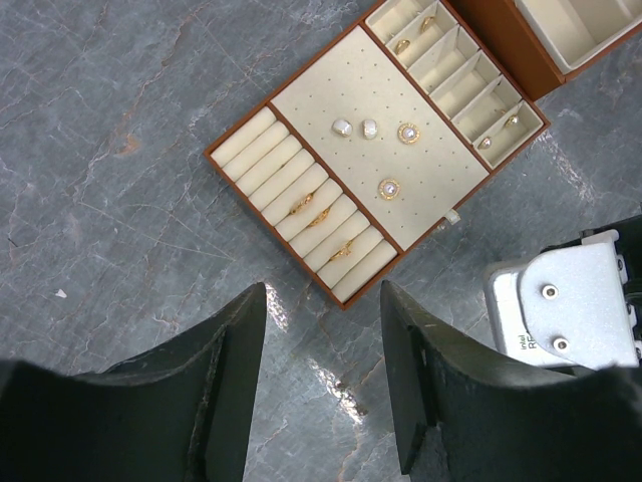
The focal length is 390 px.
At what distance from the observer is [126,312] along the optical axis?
305 millimetres

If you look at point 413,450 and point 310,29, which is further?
point 310,29

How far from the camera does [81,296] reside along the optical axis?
11.94 inches

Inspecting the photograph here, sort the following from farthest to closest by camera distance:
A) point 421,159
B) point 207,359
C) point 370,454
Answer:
1. point 370,454
2. point 421,159
3. point 207,359

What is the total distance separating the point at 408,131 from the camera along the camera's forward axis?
0.948ft

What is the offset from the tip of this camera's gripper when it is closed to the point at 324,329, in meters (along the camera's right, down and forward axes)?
(0.000, 0.051, 0.164)

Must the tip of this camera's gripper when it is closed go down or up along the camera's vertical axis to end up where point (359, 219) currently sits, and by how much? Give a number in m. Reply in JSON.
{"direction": "up", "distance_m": 0.036}

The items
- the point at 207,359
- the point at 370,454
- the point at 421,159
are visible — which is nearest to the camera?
the point at 207,359

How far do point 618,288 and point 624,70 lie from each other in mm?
282

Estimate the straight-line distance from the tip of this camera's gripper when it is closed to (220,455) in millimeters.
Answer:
72

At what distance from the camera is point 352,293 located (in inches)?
11.55

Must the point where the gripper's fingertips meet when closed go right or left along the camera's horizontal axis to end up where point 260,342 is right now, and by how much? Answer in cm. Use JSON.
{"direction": "left", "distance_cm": 2.1}

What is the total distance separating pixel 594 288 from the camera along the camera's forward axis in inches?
5.53

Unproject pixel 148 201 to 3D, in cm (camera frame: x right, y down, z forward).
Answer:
(-13.8, -3.2, 30.5)

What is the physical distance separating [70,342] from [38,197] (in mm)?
115

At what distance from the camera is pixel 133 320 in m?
0.305

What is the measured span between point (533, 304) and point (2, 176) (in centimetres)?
36.8

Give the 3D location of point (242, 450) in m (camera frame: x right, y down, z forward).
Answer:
(-0.024, 0.058, 0.109)

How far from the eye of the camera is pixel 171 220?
30.6cm

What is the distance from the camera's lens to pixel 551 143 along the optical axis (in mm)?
321

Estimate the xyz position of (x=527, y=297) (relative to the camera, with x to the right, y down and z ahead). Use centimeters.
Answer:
(7.5, 2.1, 14.7)

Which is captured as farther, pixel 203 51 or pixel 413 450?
pixel 203 51

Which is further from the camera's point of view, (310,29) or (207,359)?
(310,29)

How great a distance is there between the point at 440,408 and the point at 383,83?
0.265m

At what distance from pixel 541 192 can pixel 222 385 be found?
315mm

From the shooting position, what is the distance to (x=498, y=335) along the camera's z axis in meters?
0.154

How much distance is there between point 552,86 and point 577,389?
295 mm
